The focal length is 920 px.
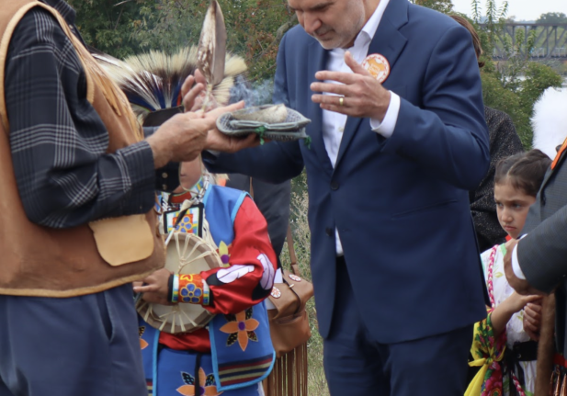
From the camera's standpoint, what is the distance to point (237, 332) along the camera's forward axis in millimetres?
3681

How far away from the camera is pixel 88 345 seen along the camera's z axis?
2.39 m

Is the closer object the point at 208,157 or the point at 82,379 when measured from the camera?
the point at 82,379

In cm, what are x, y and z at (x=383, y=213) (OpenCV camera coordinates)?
(33, 5, 299)

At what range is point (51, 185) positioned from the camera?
2291 mm

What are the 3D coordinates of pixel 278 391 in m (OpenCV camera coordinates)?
(-0.02, 0.97, 4.67)

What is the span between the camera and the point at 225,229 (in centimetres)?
368

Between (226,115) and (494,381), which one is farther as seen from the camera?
(494,381)

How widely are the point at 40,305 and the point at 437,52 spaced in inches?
57.0

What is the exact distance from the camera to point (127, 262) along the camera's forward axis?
248cm

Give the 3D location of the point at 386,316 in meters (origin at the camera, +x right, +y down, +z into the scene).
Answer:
(0.33, 0.38, 2.99)

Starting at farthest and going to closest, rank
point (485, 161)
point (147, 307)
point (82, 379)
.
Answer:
1. point (147, 307)
2. point (485, 161)
3. point (82, 379)

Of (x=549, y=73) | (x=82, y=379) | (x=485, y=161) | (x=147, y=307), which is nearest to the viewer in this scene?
(x=82, y=379)

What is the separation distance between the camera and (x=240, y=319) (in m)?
3.69

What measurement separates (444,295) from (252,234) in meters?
0.94

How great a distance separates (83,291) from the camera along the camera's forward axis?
240 cm

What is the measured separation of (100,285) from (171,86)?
0.77 m

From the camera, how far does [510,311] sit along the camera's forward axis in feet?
11.5

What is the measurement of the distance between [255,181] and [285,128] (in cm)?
268

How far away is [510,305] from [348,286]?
739 mm

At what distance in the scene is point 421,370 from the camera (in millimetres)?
2975

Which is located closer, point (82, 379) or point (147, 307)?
point (82, 379)

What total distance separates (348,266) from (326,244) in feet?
0.45
